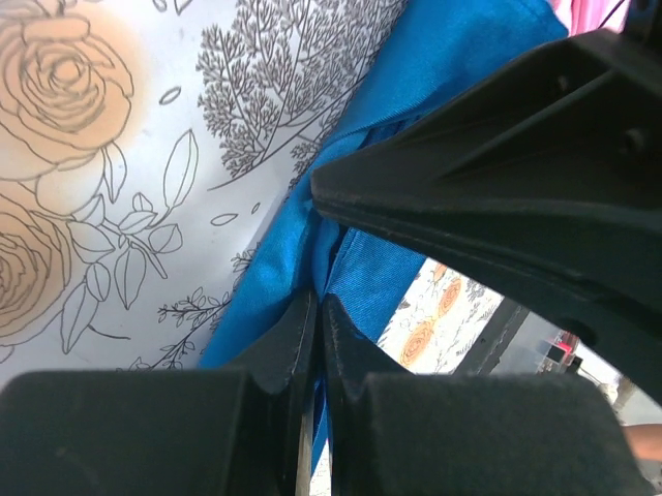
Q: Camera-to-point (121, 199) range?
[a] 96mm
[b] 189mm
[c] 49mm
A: [a] 96mm
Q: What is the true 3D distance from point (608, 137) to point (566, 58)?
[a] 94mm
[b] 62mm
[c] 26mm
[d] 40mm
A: [c] 26mm
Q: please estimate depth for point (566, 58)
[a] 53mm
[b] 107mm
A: [b] 107mm
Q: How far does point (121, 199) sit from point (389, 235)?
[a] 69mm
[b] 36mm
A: [a] 69mm
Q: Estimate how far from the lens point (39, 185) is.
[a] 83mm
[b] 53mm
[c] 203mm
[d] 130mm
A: [a] 83mm
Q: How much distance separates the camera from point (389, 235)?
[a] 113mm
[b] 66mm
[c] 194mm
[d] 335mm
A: [a] 113mm
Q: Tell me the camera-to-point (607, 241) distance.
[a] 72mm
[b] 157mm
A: [a] 72mm
